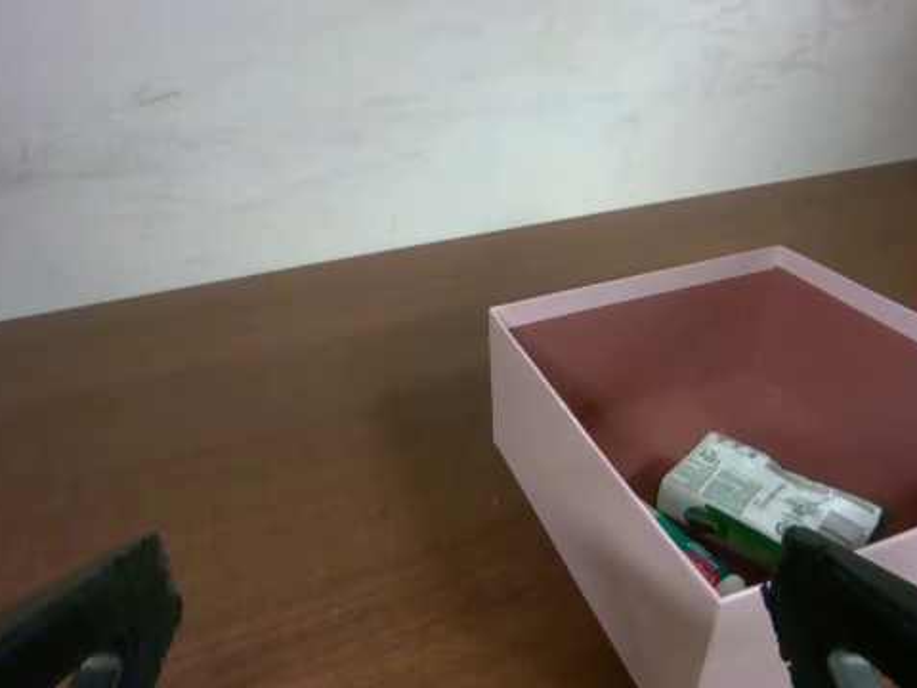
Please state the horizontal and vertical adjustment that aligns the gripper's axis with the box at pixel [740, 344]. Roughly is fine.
Right 7 inches, down 4 inches.

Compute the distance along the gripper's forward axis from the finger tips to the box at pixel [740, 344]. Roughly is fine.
~11 inches.

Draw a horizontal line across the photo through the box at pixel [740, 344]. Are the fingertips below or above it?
Below.

